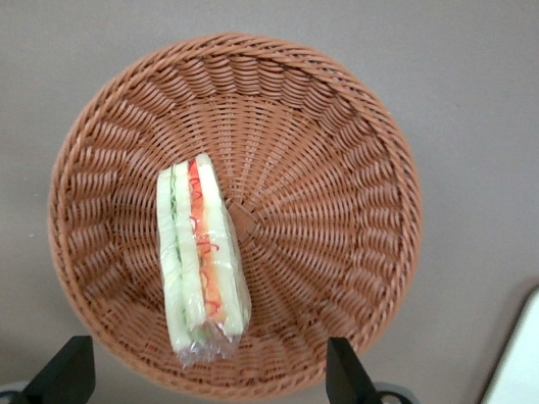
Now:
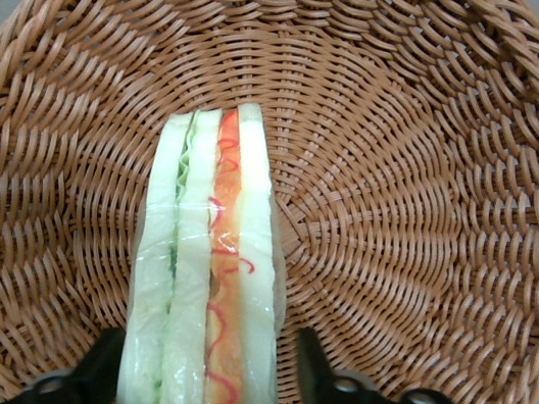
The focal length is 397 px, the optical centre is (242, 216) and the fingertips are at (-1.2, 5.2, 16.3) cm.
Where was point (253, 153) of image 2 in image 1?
[209, 184]
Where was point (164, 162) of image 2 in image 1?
[162, 202]
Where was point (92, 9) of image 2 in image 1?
[119, 107]
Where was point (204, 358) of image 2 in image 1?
[202, 295]
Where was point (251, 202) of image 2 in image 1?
[211, 213]
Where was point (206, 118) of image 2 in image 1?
[179, 169]
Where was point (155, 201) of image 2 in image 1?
[162, 225]
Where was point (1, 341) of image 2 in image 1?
[86, 296]
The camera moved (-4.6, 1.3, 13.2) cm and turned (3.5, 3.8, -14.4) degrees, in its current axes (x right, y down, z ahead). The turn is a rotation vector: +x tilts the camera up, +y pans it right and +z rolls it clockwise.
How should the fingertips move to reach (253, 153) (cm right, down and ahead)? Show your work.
Same point in image 1: (209, 184)
Lens distortion: small
Corrected for the turn = (209, 184) rotated by (-3.5, -3.8, 14.4) degrees = (189, 197)
Shift in x = 189 - 253 = -64 px
Pixels from centre = 189 - 242 = -53 px
Depth = (focal length * move right - pixels from centre * move ahead) / shift = (397 * (-4.6) - (-53) * 13.2) / (-64) = (-1826.2 - (-699.6)) / (-64) = -1126.6 / (-64) = 17.6 cm
Right of the camera = (x - centre x) * depth / focal length = (253 - 242) * 17.6 / 397 = 0.5 cm
Down from the camera = (y - centre y) * depth / focal length = (153 - 216) * 17.6 / 397 = -2.8 cm
From the fingertips = (right, down, depth) - fingertips = (0.5, -2.8, 17.6) - (-1.2, 5.2, 16.3) = (1.7, -8.0, 1.3) cm
Is that point where the fingertips would close? no
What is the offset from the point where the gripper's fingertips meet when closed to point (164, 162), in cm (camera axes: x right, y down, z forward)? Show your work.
Same point in image 1: (162, 202)
Lens distortion: small
Corrected for the turn = (162, 202) rotated by (-3.5, -3.8, 14.4) degrees = (138, 203)
Shift in y = 203 - 162 = 41 px
Pixels from centre = 203 - 216 = -13 px
Depth = (focal length * move down - pixels from centre * move ahead) / shift = (397 * 1.3 - (-13) * 13.2) / 41 = (516.1 - (-171.6)) / 41 = 687.7 / 41 = 16.8 cm
Right of the camera = (x - centre x) * depth / focal length = (164 - 242) * 16.8 / 397 = -3.3 cm
Down from the camera = (y - centre y) * depth / focal length = (162 - 216) * 16.8 / 397 = -2.3 cm
From the fingertips = (right, down, depth) - fingertips = (-3.3, -2.3, 16.8) - (-1.2, 5.2, 16.3) = (-2.1, -7.5, 0.5) cm
Is that point where the fingertips would close? no
